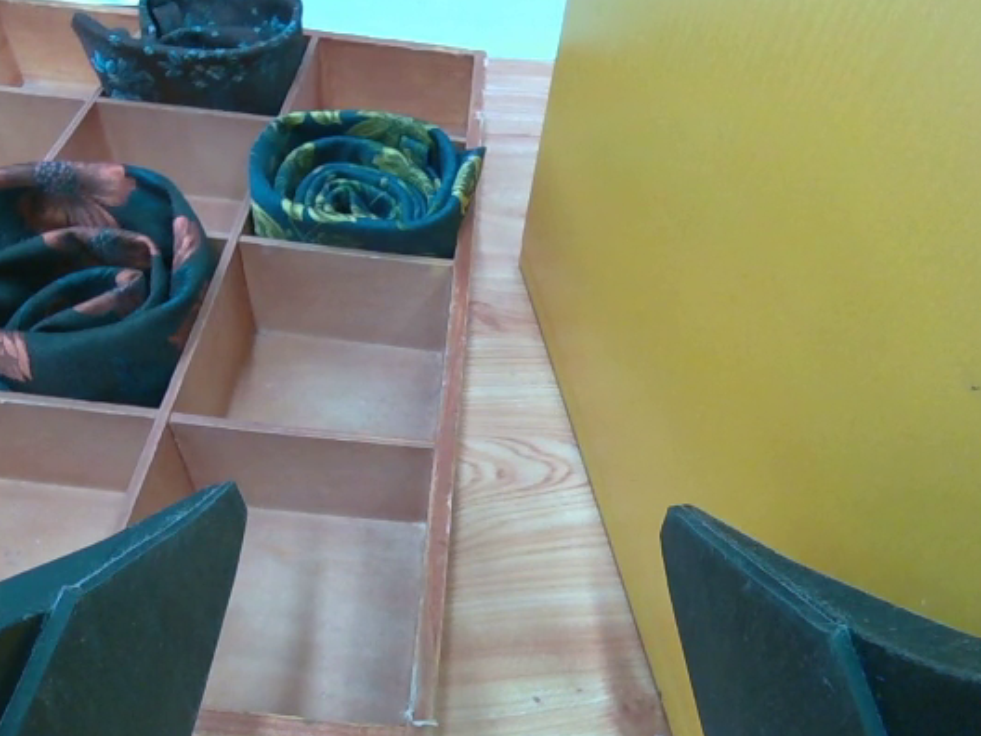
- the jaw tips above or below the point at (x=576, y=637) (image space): above
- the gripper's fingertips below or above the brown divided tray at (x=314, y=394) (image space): below
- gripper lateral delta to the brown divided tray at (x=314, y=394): 57 mm to the left
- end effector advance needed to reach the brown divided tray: 108 mm
